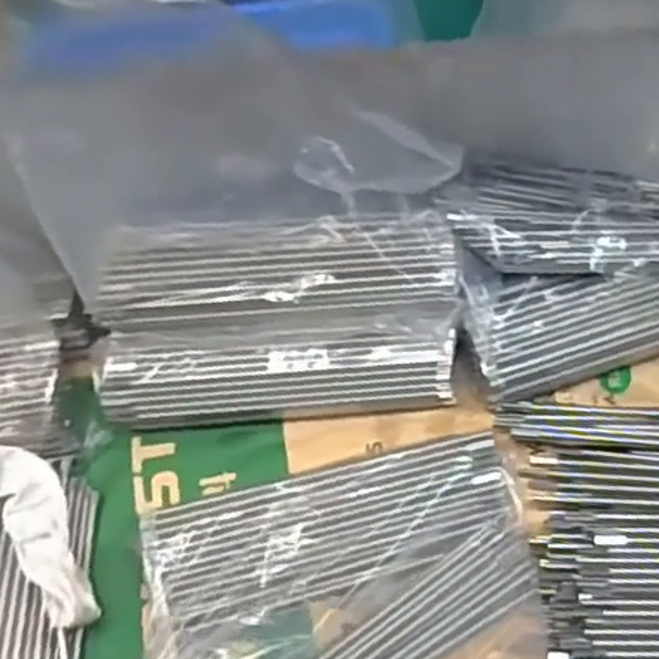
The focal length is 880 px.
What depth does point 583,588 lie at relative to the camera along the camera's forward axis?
63.6 cm

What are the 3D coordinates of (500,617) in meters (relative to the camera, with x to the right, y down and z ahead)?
(0.130, 0.219, 0.646)

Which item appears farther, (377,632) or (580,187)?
(580,187)

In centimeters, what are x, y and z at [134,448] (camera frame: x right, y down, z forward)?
(-15.8, 10.1, 77.8)

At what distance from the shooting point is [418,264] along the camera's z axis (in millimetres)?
716

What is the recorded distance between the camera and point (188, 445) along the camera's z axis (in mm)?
775

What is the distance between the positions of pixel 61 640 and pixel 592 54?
0.58 m

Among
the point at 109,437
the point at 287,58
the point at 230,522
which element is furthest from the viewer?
the point at 109,437

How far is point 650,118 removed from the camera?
27.22 inches

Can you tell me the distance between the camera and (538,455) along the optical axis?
729mm

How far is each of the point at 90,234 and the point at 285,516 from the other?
253mm

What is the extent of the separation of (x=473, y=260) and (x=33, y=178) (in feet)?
1.07

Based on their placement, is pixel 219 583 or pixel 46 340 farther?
pixel 46 340

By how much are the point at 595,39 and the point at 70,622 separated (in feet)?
1.85

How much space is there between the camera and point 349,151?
677 mm

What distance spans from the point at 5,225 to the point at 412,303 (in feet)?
1.02

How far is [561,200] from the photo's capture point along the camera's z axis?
2.410 feet

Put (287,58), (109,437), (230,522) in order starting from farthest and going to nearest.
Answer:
(109,437)
(230,522)
(287,58)

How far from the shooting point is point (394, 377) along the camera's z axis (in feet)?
2.44

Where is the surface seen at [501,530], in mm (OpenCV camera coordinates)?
(136, 158, 676)

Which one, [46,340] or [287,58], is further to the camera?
[46,340]

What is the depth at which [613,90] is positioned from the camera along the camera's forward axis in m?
0.66

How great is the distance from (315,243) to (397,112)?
12.1 cm
